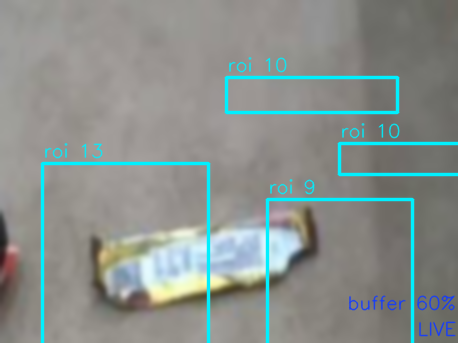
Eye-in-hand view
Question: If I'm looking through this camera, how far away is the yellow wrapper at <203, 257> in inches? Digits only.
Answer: 24.7

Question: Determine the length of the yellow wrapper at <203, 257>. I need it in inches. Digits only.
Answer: 7.9

